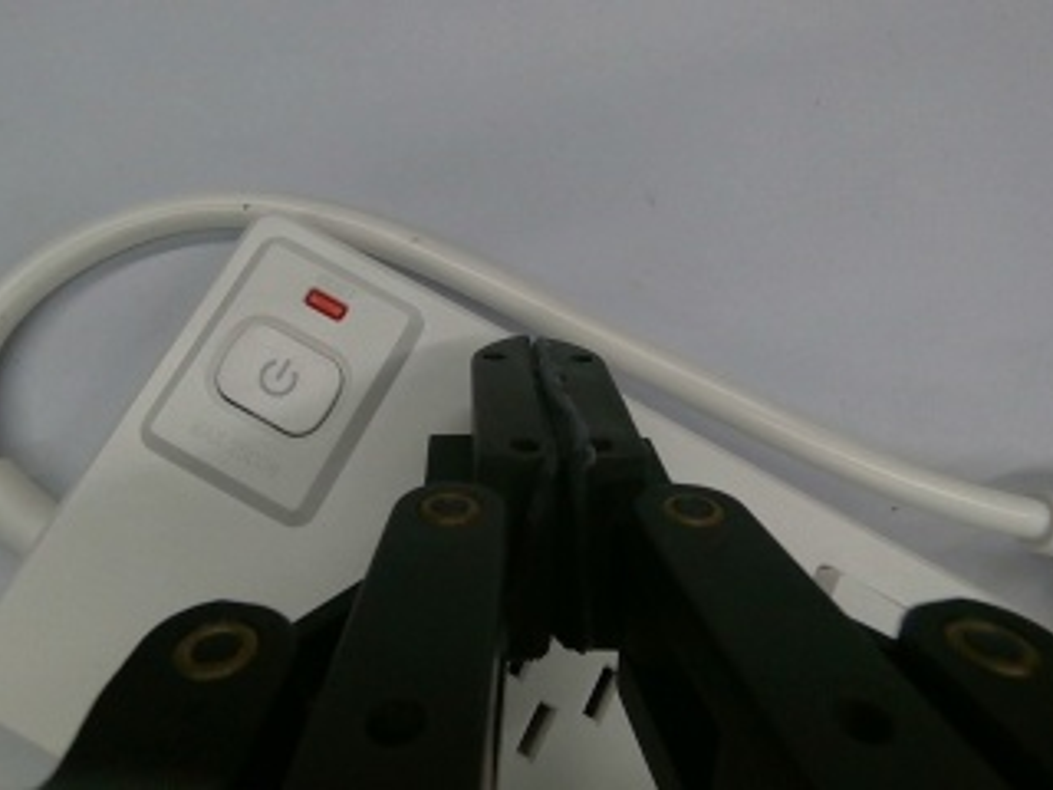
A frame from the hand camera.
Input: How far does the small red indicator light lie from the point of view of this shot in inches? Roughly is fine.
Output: I'd estimate 4 in.
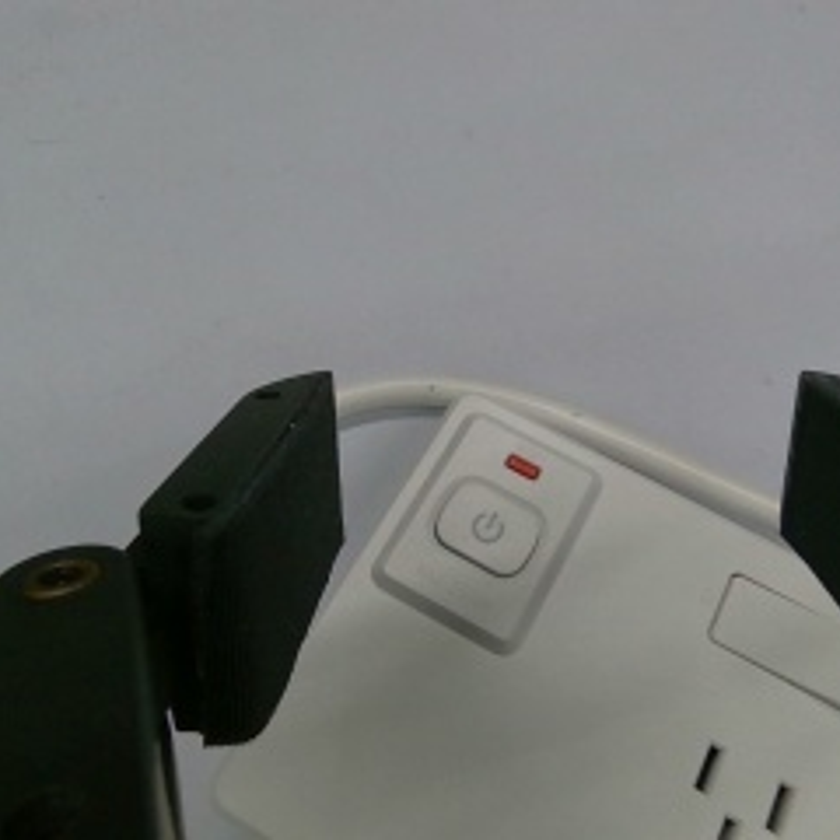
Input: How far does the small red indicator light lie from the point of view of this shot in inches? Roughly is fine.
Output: I'd estimate 6 in.
